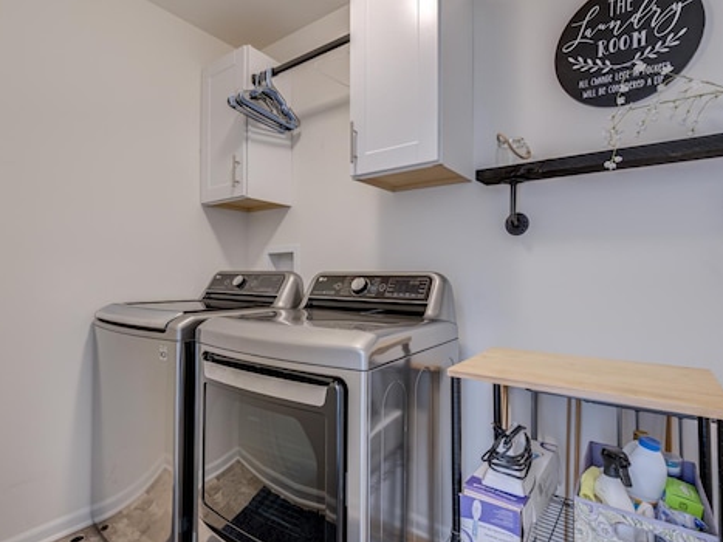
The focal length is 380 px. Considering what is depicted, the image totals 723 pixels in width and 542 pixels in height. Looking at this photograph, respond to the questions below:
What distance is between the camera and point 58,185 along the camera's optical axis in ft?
5.45

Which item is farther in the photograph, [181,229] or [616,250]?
[181,229]

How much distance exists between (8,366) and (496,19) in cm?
240

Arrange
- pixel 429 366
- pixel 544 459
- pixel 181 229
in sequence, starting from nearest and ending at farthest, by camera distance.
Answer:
pixel 544 459, pixel 429 366, pixel 181 229

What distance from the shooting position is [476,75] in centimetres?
158

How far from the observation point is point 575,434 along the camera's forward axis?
131 cm

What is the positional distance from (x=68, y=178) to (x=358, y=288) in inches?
55.0

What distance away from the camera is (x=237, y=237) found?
7.96ft

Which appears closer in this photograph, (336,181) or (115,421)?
(115,421)

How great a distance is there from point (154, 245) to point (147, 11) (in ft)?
3.97

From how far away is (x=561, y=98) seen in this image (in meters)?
1.41

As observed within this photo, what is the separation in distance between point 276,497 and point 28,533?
4.19 feet

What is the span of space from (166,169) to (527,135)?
1.77 metres

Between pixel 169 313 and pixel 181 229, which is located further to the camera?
pixel 181 229

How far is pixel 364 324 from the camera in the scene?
1.23m

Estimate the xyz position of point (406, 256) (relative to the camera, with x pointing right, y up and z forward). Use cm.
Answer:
(20, 7, 176)

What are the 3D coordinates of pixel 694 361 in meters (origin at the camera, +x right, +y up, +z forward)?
(0.99, -0.27, 1.17)

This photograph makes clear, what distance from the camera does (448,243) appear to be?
1643 millimetres

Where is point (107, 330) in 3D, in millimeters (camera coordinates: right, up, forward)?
(-1095, -258, 1606)

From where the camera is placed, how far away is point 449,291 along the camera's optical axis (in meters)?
1.57

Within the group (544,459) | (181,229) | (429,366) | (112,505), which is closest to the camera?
(544,459)

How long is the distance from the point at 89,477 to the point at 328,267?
4.94 feet

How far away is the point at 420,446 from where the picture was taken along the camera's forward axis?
1235mm
